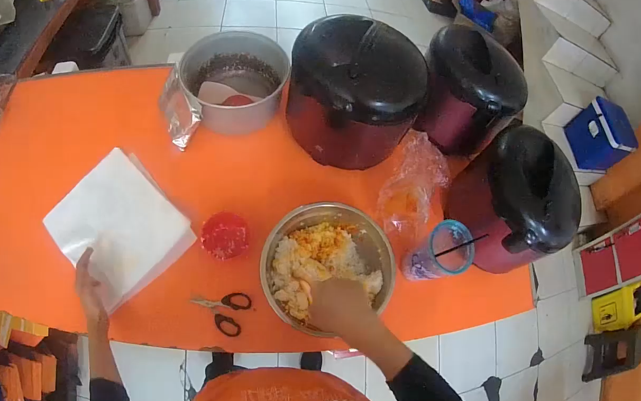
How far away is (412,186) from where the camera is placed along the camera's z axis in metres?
0.650

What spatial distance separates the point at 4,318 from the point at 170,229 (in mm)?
880

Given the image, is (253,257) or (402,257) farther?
(402,257)

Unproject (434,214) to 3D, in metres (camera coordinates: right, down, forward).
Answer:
(0.262, 0.035, 0.713)

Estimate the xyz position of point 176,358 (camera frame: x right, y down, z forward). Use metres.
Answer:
(-0.577, 0.691, 1.167)

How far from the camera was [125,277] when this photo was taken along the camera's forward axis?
0.529 meters

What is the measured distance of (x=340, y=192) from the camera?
2.364ft

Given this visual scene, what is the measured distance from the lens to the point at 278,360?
1.321 meters

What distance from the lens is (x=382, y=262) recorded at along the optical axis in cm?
59.6

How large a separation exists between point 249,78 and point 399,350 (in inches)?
27.33

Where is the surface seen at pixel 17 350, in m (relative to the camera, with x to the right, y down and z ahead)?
(-1.044, 0.594, 0.686)

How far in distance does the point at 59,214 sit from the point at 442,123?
0.853 m

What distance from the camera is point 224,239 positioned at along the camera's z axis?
0.591m

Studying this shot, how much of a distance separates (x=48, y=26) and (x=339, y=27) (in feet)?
3.700

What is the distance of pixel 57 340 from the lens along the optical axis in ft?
3.004

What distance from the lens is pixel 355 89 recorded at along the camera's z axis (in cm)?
51.9

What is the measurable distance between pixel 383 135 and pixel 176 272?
0.473 m

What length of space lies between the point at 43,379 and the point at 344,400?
1219 mm

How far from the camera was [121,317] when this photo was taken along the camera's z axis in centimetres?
50.7
